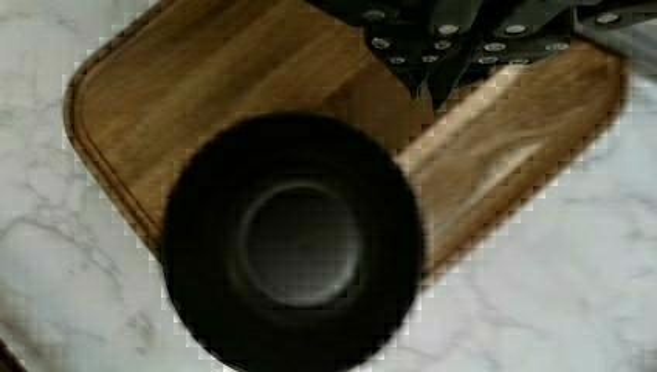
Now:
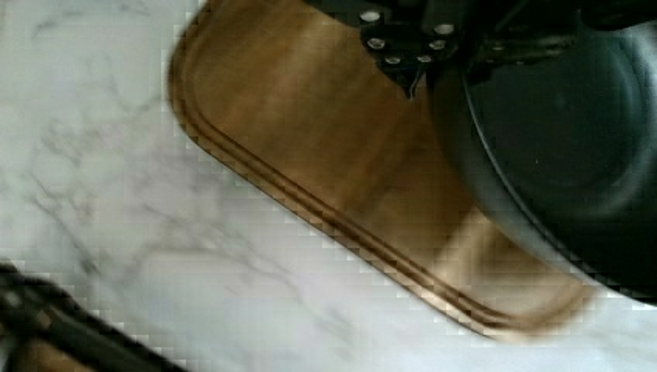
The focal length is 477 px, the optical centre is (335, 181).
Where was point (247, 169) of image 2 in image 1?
[103, 179]
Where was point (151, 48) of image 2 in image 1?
[70, 59]
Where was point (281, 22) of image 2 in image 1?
[168, 67]
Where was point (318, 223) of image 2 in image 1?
[145, 238]
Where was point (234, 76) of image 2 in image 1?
[118, 101]
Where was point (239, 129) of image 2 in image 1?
[108, 144]
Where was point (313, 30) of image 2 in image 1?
[191, 81]
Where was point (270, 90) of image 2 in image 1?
[142, 120]
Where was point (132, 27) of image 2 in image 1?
[62, 38]
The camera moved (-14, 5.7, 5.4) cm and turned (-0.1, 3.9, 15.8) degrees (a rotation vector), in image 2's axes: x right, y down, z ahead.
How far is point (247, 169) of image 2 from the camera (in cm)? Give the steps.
Match in image 1: (103, 179)
Lens distortion: small
Without the rotation = (103, 179) rotated by (0.1, -3.9, -15.8) degrees = (70, 248)
Disparity in x = 70 - 247 = -177 px
Pixels from centre = 70 - 335 = -265 px
Depth = (focal length · move right - pixels from centre · move ahead) / disparity = (477 · (-14) - (-265) · 5.4) / (-177) = (-6678 - (-1431)) / (-177) = -5247 / (-177) = 29.6 cm
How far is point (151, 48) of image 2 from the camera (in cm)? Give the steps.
Match in image 1: (70, 59)
Lens distortion: small
Without the rotation = (70, 59) rotated by (0.1, -3.9, -15.8) degrees = (1, 138)
Disparity in x = 1 - 151 = -150 px
Pixels from centre = 1 - 335 = -334 px
Depth = (focal length · move right - pixels from centre · move ahead) / disparity = (477 · (-14) - (-334) · 5.4) / (-150) = (-6678 - (-1803.6)) / (-150) = -4874.4 / (-150) = 32.5 cm
